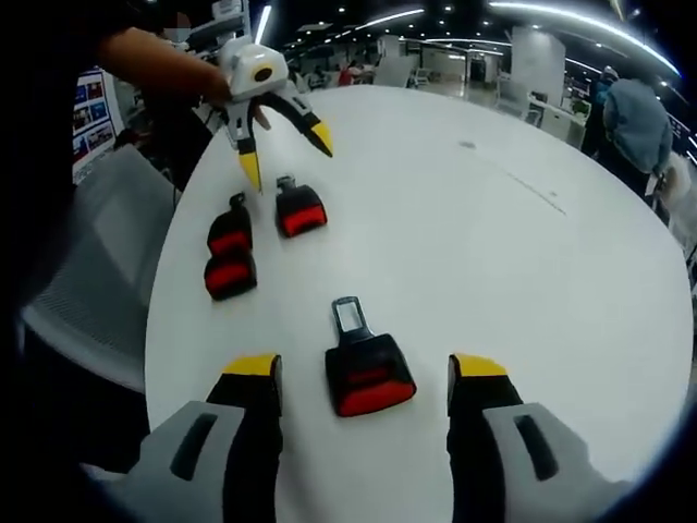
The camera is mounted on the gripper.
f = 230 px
**Question:** Give an estimate of the distance between pixel <359, 385> and pixel <502, 195>. I need it in m. A rough figure will do. Leave out the unit.
**Answer:** 0.31

**Question:** Distance of pixel <252, 246> from the lens? I need it in m. A rough figure will do. Leave out the unit.
**Answer:** 0.24

**Question:** Depth estimate for pixel <375, 149>, please. I need it in m. A rough figure will do. Leave out the unit.
**Answer:** 0.40

**Question:** Is the distance from the camera to pixel <364, 134> smaller than the distance from the camera to pixel <256, 343>? Answer yes or no.
**Answer:** No

**Question:** Farther one, pixel <359, 385> or pixel <502, 195>?
**Answer:** pixel <502, 195>

